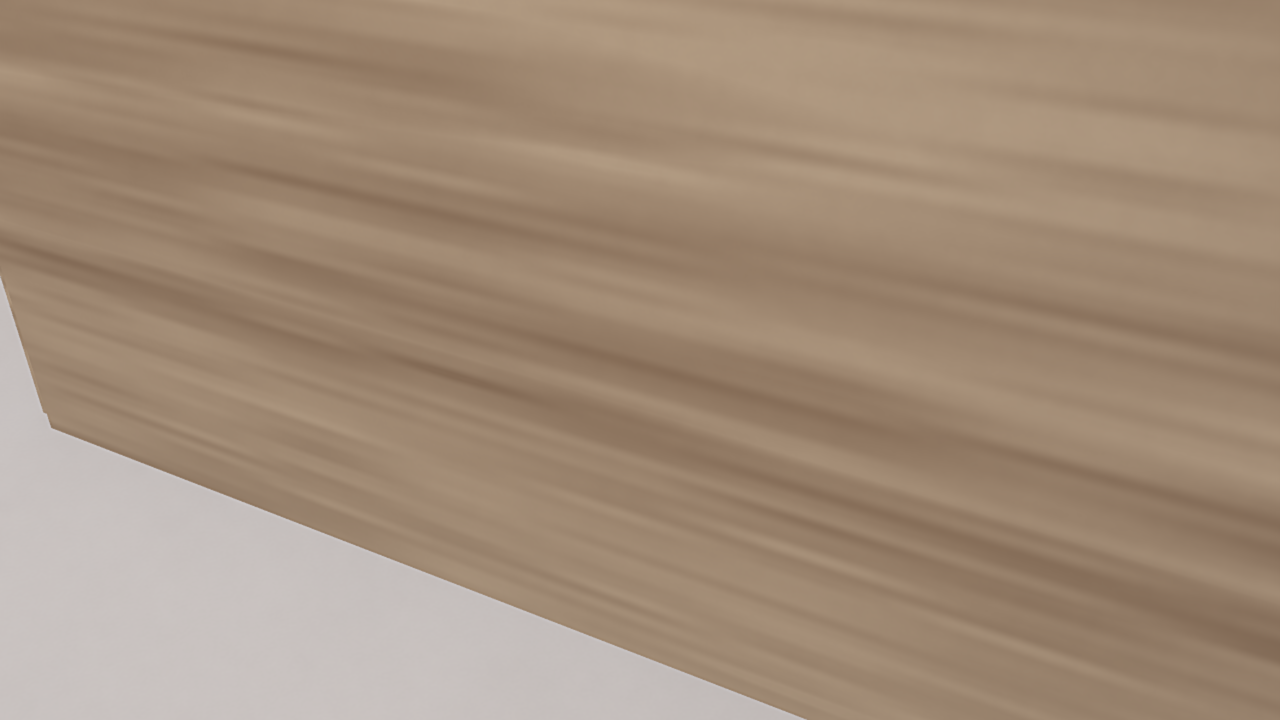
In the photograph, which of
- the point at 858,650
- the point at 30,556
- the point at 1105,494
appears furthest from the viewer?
the point at 30,556

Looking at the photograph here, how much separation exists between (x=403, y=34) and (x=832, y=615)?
0.106 meters

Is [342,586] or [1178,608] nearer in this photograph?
[1178,608]

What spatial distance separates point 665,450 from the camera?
175mm

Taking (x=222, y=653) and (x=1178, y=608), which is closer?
(x=1178, y=608)

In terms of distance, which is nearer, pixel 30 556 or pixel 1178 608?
pixel 1178 608

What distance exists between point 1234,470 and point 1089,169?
4.0 cm

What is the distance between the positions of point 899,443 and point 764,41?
0.183 feet

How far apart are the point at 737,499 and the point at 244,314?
0.098 metres

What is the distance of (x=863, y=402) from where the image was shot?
15.4cm

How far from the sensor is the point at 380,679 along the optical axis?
19.4 centimetres

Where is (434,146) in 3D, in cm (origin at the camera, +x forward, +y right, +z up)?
(16.9, -3.0, 3.2)

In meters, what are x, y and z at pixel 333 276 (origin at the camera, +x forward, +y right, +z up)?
(0.192, -0.052, 0.014)

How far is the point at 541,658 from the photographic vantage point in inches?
7.81

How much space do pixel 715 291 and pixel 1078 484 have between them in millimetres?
53

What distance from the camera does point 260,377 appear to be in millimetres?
215

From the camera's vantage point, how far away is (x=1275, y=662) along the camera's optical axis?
0.142m

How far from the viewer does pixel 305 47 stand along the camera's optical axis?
172mm

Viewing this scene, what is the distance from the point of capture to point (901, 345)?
147 millimetres

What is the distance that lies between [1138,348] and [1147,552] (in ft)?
0.094

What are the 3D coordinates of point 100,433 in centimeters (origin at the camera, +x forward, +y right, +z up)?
(25.2, -11.9, -1.6)

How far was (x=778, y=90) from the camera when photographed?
13.9cm

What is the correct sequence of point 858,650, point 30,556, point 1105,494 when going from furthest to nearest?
point 30,556 → point 858,650 → point 1105,494
